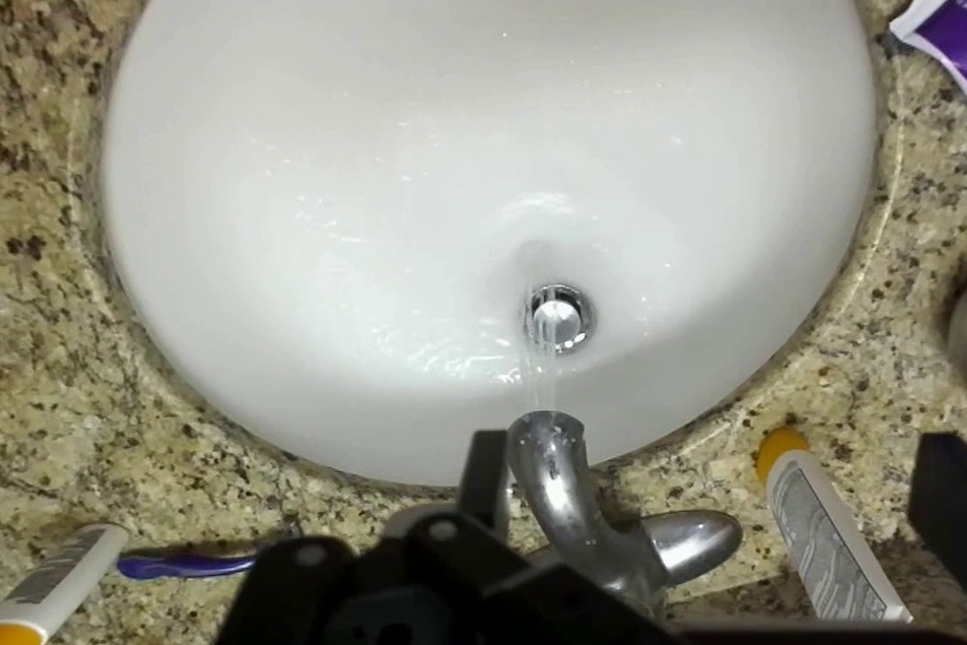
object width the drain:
4.0 centimetres
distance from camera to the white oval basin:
37.5 centimetres
